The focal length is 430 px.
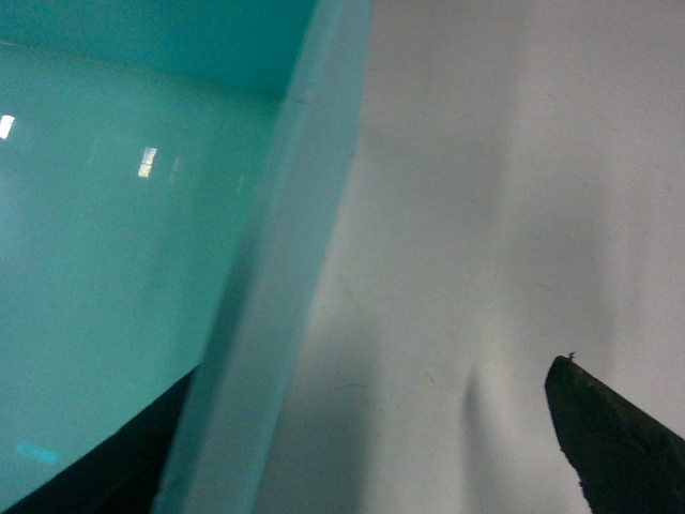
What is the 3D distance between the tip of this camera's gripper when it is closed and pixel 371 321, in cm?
4.5

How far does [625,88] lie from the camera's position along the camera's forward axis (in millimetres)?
163

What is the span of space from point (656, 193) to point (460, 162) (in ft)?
0.232

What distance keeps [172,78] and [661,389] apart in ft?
0.664

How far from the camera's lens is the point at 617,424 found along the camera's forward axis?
7.8 cm

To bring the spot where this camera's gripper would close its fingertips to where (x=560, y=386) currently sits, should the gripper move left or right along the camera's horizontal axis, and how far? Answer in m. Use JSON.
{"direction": "right", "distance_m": 0.037}

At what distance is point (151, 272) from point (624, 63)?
0.633 ft

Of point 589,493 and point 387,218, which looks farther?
point 387,218

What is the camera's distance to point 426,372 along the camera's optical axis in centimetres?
14.1

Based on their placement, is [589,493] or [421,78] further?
[421,78]

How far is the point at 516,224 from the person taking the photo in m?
0.152

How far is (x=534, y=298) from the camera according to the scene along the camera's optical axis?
0.478 feet

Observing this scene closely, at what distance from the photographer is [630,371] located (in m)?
0.139

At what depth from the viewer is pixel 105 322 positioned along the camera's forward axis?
0.150 meters

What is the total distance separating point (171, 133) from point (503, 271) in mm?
129

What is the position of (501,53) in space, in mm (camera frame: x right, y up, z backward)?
(59, 84, -167)

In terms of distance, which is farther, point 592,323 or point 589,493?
point 592,323

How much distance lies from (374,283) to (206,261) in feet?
0.192

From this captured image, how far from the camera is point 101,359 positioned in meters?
0.149

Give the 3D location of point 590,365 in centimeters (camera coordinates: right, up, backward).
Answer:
(7.8, -3.2, -13.9)

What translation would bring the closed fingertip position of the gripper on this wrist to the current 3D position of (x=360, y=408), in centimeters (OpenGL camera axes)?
(-0.6, -2.3, -3.8)

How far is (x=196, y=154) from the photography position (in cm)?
15.7

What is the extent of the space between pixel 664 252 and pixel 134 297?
185 mm

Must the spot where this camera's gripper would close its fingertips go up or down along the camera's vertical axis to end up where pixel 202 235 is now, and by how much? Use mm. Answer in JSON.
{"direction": "up", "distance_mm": 34}

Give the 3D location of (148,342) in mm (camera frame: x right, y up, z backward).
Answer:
(-69, -26, -147)
